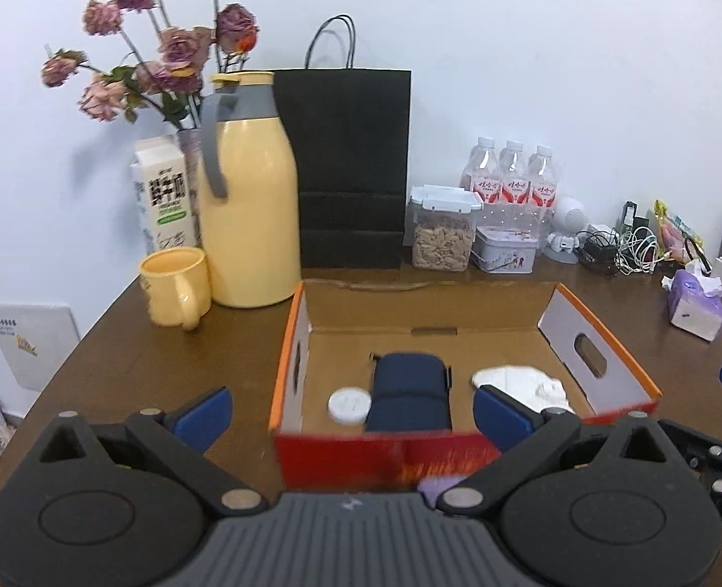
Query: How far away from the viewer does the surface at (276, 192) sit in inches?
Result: 18.2
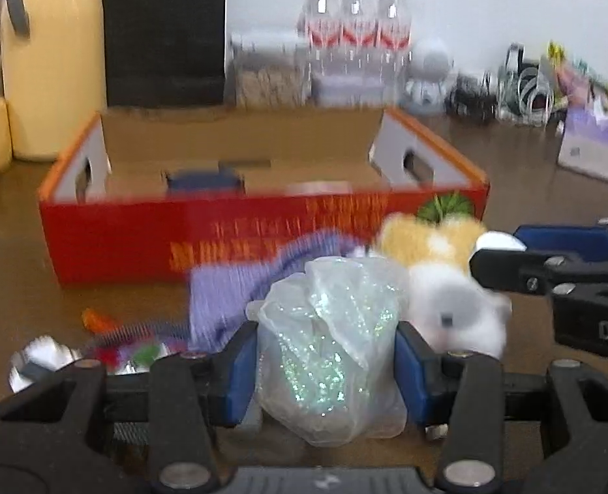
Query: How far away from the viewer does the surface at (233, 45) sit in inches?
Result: 25.3
